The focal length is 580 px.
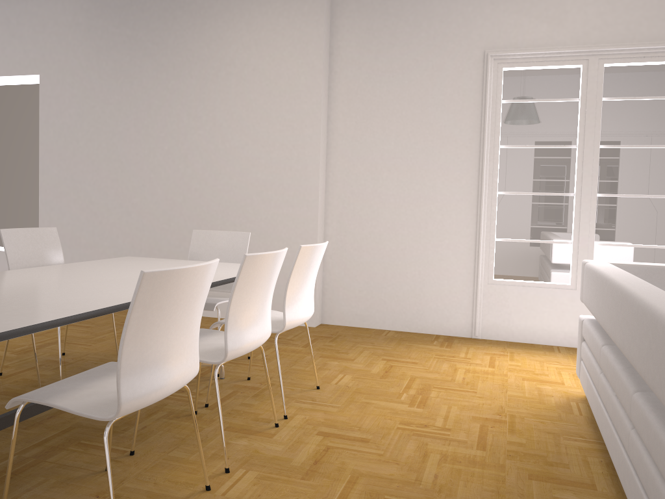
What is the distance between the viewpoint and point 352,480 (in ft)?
7.87

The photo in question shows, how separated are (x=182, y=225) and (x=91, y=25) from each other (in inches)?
91.3

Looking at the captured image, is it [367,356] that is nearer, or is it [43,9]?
[367,356]

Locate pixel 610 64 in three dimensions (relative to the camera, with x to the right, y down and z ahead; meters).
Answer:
(2.30, -1.43, 4.75)

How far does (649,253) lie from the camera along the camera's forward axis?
4739mm

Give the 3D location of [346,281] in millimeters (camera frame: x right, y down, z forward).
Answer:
(133, 420, 5470)

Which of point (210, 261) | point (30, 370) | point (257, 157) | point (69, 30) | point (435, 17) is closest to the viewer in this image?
point (210, 261)

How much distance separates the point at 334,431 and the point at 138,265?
1668mm

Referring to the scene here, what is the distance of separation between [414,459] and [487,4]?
3.96 meters

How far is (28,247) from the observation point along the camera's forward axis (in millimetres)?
3855

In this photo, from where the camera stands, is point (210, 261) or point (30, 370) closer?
point (210, 261)

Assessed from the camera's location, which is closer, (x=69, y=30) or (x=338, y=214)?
(x=338, y=214)

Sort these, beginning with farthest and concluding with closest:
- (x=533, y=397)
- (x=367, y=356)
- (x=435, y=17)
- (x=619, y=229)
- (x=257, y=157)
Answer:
(x=257, y=157), (x=435, y=17), (x=619, y=229), (x=367, y=356), (x=533, y=397)

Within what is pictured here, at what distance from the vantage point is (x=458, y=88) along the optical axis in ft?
16.7

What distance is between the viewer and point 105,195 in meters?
6.02

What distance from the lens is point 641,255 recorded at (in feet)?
15.6

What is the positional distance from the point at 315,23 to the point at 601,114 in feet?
8.55

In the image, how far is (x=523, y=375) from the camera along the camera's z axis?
4.02 metres

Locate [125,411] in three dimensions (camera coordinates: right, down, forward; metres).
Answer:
(-0.65, 0.55, 1.81)

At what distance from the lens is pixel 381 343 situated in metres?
4.84

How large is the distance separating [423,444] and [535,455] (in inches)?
20.4

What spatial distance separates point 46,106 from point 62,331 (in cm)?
267

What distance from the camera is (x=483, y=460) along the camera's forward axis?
2.63 m
